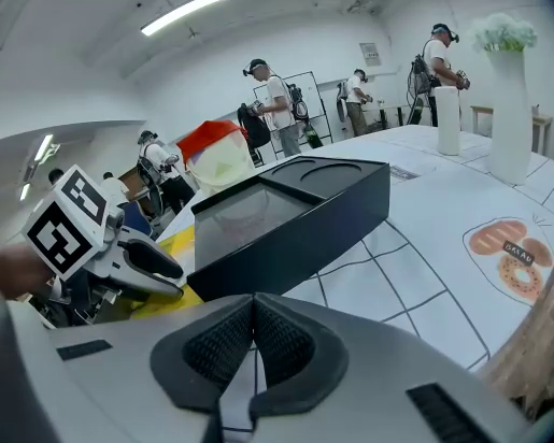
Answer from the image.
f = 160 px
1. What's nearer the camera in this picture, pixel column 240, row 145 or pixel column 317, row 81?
pixel column 240, row 145
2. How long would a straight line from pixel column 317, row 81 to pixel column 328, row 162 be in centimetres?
369.3
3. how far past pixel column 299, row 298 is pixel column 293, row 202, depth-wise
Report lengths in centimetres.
4.4
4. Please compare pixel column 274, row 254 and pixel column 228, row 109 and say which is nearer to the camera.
pixel column 274, row 254
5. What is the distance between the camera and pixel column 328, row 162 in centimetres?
25.0
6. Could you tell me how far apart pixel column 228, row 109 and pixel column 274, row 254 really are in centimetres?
356.5
